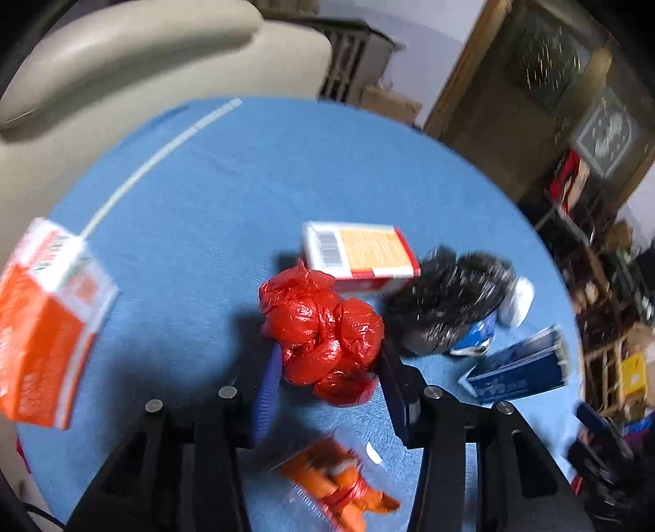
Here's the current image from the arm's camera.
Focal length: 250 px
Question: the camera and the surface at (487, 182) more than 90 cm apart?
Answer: no

